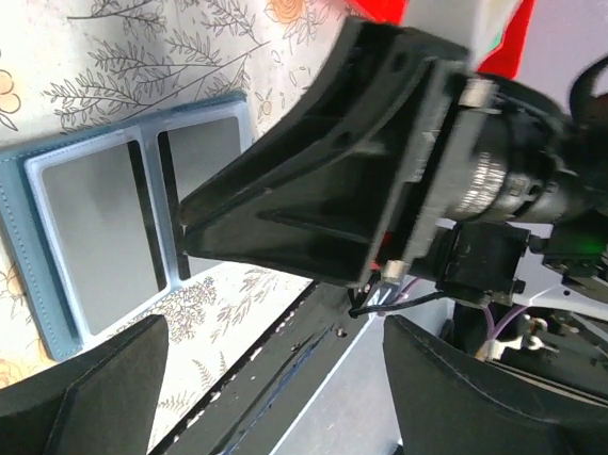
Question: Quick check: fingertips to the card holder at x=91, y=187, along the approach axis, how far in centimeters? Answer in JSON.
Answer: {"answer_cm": 7.7}

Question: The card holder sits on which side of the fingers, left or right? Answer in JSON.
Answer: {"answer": "left"}

